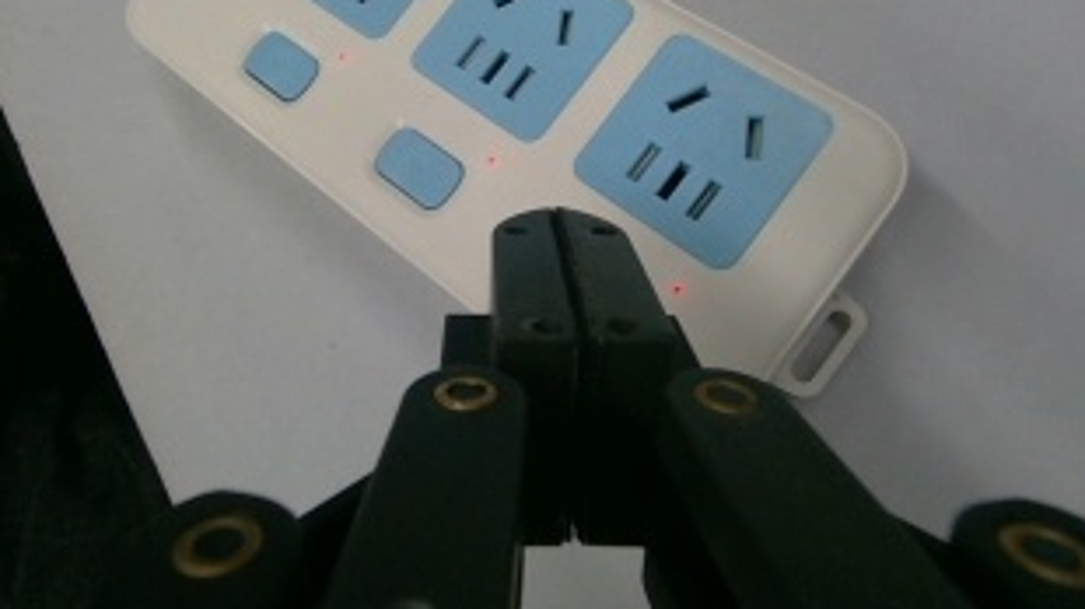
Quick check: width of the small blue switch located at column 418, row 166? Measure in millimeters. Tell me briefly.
Somewhere near 12 millimeters.

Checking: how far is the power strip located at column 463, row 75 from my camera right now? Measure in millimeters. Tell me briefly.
Around 152 millimeters.

